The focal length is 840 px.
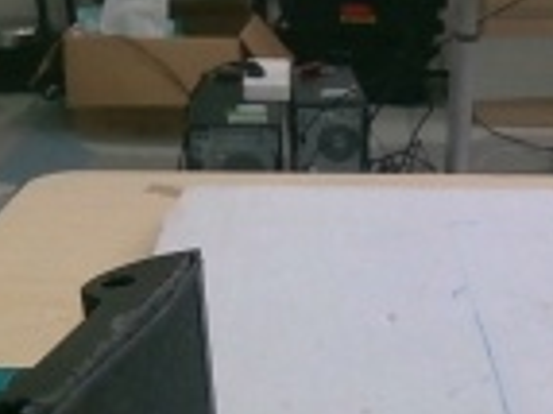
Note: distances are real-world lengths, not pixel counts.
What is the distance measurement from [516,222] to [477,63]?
1530 mm

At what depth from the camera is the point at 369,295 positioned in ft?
1.079

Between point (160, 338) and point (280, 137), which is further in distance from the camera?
point (280, 137)

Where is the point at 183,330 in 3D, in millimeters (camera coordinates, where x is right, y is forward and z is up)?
(-10, 94, -14)

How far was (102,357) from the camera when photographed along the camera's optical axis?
77mm

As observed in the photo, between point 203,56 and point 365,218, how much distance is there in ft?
6.986

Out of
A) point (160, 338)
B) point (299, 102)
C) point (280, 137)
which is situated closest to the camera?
point (160, 338)

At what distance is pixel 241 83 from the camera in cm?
171.0

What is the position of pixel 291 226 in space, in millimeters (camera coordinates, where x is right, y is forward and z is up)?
(8, 395, -9)

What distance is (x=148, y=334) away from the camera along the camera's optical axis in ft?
0.281

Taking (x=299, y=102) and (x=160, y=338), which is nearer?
(x=160, y=338)

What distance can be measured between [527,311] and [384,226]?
3.80 inches

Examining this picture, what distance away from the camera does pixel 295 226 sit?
0.395 m

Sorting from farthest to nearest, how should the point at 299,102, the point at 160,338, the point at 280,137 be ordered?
1. the point at 299,102
2. the point at 280,137
3. the point at 160,338

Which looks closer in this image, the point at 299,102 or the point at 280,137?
the point at 280,137

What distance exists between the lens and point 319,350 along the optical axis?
29.5cm

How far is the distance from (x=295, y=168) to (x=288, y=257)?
1346 mm

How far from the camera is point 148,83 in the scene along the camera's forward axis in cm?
251.6

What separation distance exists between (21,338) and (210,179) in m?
0.170

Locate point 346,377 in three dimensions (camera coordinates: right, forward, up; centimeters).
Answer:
(2.4, 27.9, -5.7)

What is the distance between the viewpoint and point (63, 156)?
2.433 meters

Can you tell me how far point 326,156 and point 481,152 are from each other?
2.821ft

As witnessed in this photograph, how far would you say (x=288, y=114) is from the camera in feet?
5.331
